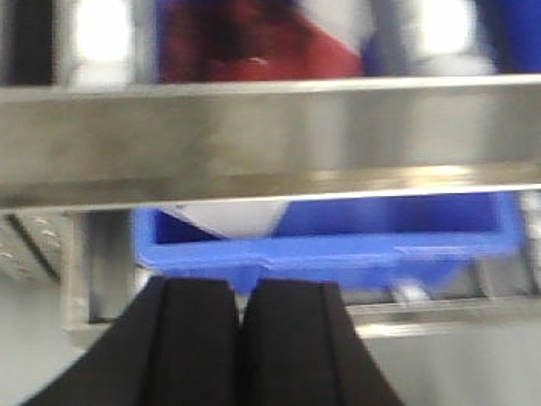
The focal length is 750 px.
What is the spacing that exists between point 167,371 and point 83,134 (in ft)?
0.696

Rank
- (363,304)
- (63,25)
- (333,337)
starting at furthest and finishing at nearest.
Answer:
1. (363,304)
2. (63,25)
3. (333,337)

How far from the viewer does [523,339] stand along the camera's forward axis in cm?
114.5

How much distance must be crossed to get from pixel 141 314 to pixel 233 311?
0.046 feet

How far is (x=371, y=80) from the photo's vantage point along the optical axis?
0.293m

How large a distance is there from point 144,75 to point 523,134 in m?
0.166

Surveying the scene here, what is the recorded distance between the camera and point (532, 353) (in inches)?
45.06

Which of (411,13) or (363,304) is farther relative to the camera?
(363,304)

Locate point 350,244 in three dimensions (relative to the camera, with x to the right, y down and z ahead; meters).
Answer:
(0.071, 0.037, 0.683)

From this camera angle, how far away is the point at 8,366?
1.082 m

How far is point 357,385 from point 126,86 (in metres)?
0.203

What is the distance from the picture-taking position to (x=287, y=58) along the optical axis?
35.46 inches

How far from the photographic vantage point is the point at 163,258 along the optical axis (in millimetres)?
671

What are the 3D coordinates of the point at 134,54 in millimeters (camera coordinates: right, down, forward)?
(-54, -59, 297)

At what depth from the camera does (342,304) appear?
0.116 m

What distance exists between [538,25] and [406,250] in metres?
0.334

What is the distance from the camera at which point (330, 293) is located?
117 millimetres

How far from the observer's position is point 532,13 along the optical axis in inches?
33.82

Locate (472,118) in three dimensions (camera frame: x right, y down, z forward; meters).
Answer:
(0.084, -0.035, 0.320)

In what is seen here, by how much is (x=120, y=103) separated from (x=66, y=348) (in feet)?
3.036

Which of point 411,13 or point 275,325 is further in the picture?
point 411,13

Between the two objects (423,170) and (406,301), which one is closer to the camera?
(423,170)

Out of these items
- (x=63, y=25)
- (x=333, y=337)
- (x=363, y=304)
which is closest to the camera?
(x=333, y=337)
